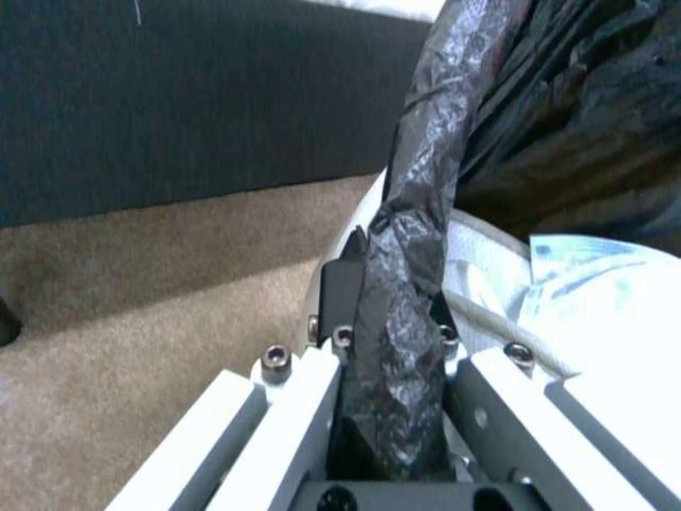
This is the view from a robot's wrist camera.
point column 134, row 411 vs point column 324, row 74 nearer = point column 324, row 74
3D dist point column 362, row 147 to point column 324, row 74 = 0.103 m
nearer of point column 472, row 389 and point column 239, row 129 = point column 472, row 389
point column 57, row 177 depth (from camera) = 0.222 m
estimated 3D distance, point column 57, row 177 to point column 239, row 129 = 0.119 m
Euclidean point column 472, row 389–point column 134, row 411 = 0.410 m
point column 362, row 147 or point column 292, row 113 in front = point column 292, row 113
